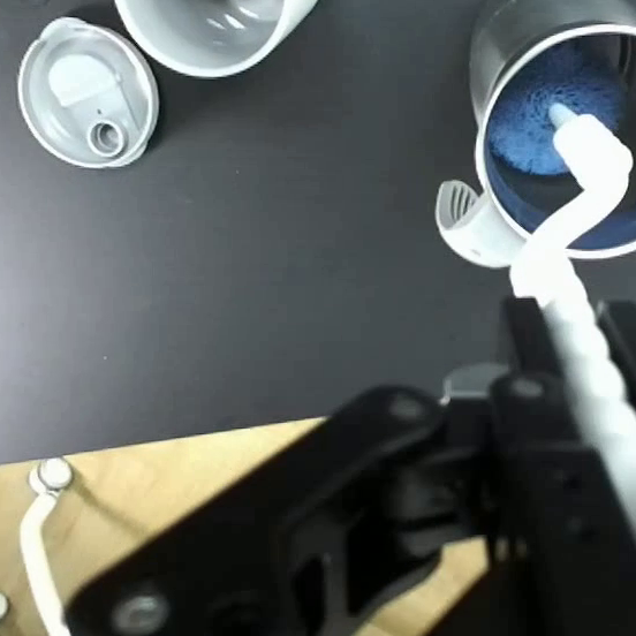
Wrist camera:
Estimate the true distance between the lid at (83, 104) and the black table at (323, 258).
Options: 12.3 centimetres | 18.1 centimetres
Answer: 18.1 centimetres
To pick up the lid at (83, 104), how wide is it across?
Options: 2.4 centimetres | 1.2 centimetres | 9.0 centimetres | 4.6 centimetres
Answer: 9.0 centimetres
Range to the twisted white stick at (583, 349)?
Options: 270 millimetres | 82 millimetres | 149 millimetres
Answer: 149 millimetres
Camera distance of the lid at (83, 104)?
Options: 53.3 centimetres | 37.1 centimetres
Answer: 53.3 centimetres
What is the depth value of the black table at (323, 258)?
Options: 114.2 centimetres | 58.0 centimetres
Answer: 58.0 centimetres
